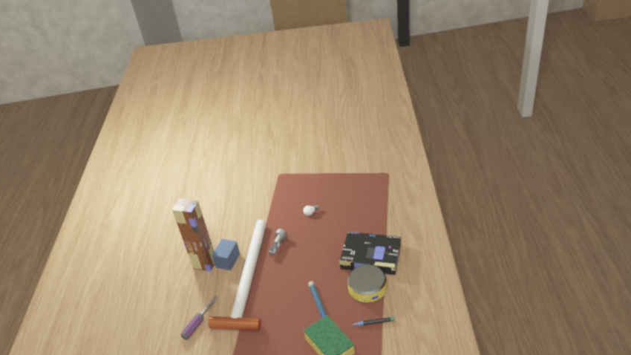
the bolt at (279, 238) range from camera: 1.5 m.
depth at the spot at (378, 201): 1.6 m.
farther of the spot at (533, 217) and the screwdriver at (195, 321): The spot at (533, 217).
